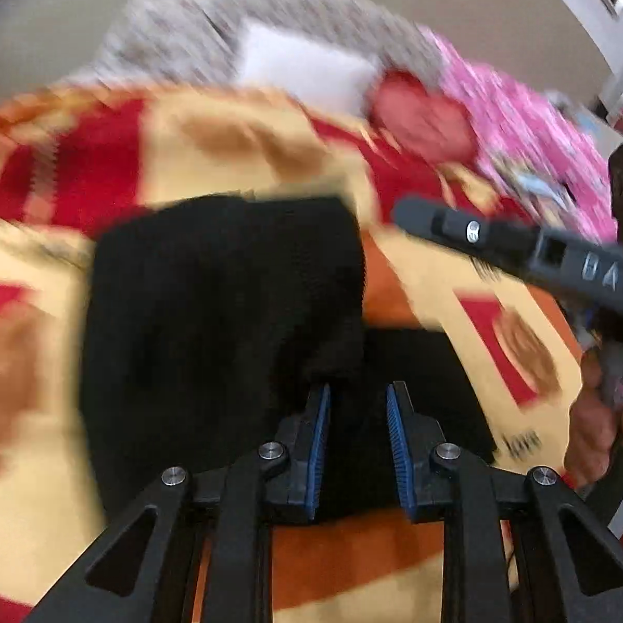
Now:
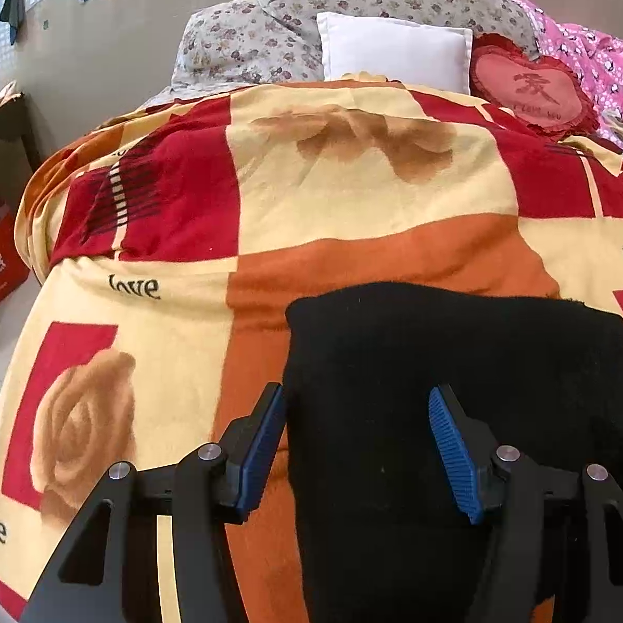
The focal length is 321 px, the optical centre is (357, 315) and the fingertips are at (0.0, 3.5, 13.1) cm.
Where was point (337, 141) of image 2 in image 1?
[232, 148]
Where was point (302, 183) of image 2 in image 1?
[196, 178]
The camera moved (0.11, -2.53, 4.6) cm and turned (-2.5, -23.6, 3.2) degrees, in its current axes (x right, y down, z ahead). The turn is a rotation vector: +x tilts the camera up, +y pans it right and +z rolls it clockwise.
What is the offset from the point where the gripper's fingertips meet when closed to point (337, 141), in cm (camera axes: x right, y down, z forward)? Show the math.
In image 1: (232, 148)
Lens distortion: too large to triangulate
Depth by eye ≈ 25.1 cm
Right of the camera ≈ -1.7 cm
Down from the camera ≈ -15.2 cm
From the fingertips = (right, down, depth) − fingertips = (-1.7, -15.2, 25.1) − (0.0, 3.5, 13.1) = (-1.7, -18.7, 12.0) cm
Would closing now pinch that exact spot? no
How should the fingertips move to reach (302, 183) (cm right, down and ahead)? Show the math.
In image 1: (196, 178)
Lens distortion: too large to triangulate
Depth by eye ≈ 25.6 cm
Right of the camera ≈ -4.7 cm
Down from the camera ≈ -11.3 cm
From the fingertips = (right, down, depth) − fingertips = (-4.7, -11.3, 25.6) − (0.0, 3.5, 13.1) = (-4.7, -14.8, 12.5) cm
Would closing now pinch that exact spot? no
